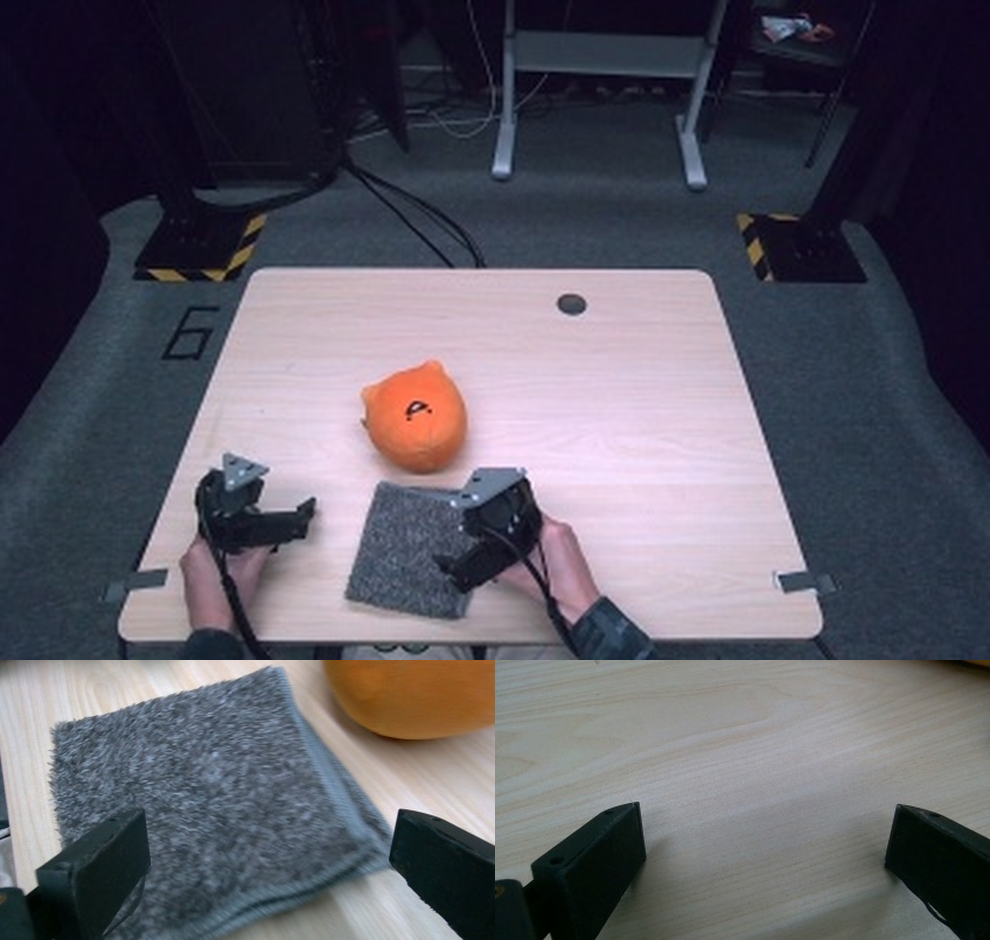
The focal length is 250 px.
Operator: Estimate the camera's range to the grey cloth at column 210, row 800.
Robot: 14.6 cm
Operator: The orange plush at column 413, row 695 closer than 6 cm to the lens? Return a boolean.
Robot: false
Operator: Does pixel column 55, row 867 fall at a range of less than 3 cm from the camera? Return a boolean.
Robot: false
Operator: Check whether the distance from the camera to pixel column 202, row 916 is below 5 cm. Return a boolean.
Robot: false
Operator: How far back from the lens is pixel column 478, row 779?
Robot: 14.9 cm
